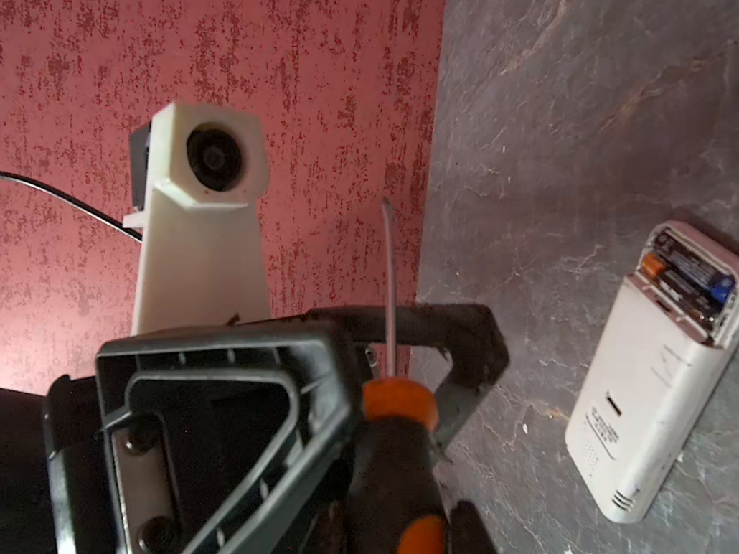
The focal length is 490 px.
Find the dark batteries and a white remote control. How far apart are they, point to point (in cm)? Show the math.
Dark batteries: pixel (689, 282), depth ~ 19.9 cm
White remote control: pixel (657, 402), depth ~ 20.7 cm
Difference in the image plane ~ 5.0 cm
Depth difference = 20.7 - 19.9 = 0.8 cm
Total distance = sqrt(difference in the image plane**2 + depth difference**2) = sqrt(5.0**2 + 0.8**2) = 5.1 cm
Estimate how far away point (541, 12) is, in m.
0.361
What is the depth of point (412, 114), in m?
0.689
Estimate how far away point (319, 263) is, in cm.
70.1
